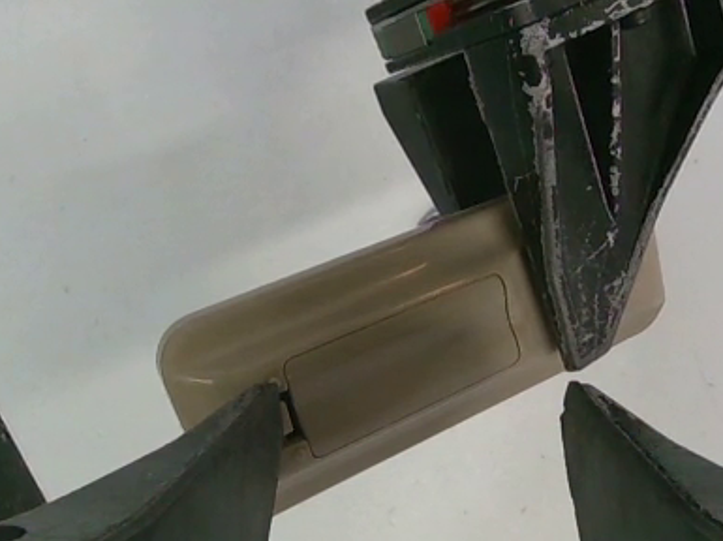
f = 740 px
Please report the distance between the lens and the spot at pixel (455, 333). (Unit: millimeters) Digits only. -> 165
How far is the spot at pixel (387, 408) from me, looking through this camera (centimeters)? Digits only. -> 16.0
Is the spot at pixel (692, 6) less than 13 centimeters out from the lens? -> no
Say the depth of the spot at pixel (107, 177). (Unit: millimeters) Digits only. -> 336
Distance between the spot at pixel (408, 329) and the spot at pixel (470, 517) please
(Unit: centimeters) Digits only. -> 26.5
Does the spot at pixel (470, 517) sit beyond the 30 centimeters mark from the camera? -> yes
